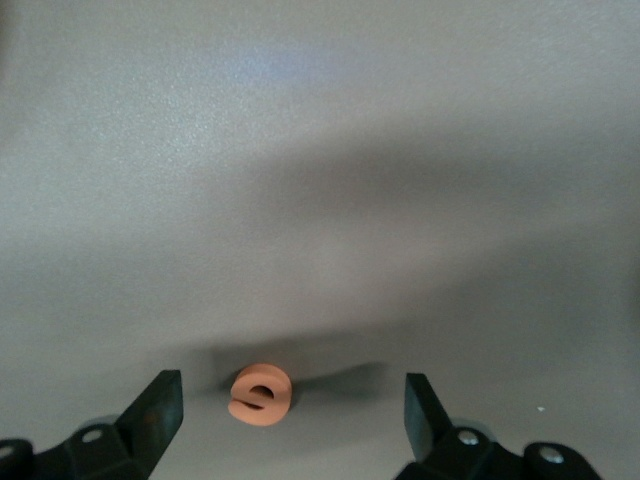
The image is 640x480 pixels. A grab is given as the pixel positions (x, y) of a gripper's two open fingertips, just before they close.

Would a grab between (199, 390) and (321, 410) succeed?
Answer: Yes

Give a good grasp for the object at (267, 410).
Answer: [[208, 377], [315, 405]]

